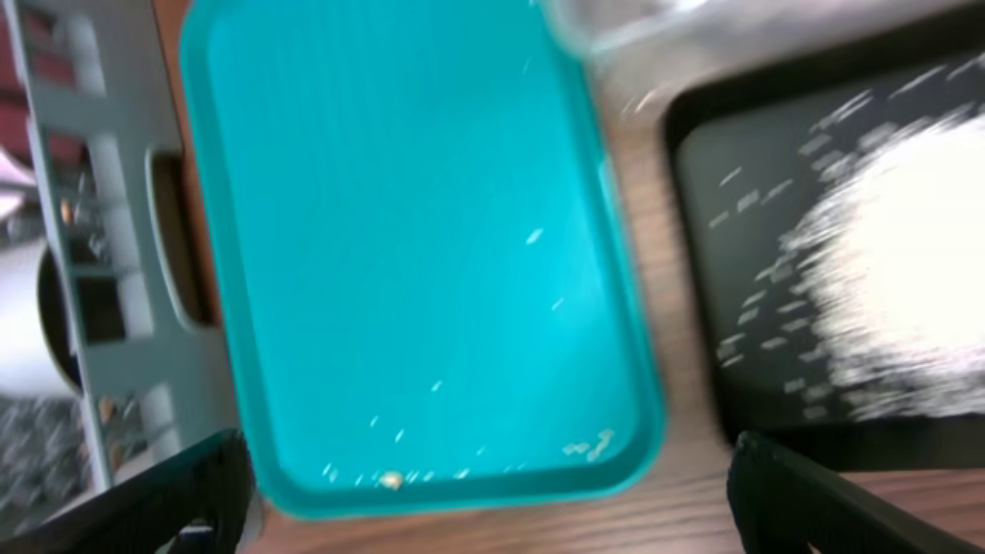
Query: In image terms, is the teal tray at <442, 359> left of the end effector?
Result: Yep.
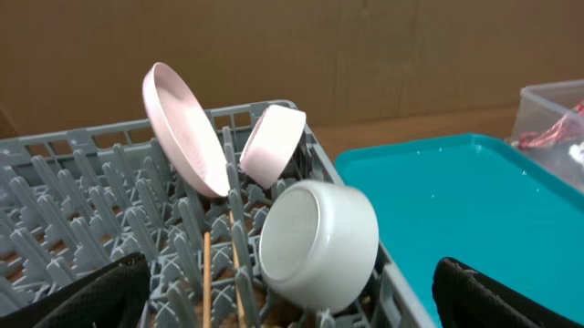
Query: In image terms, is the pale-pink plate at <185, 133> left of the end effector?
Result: Yep.
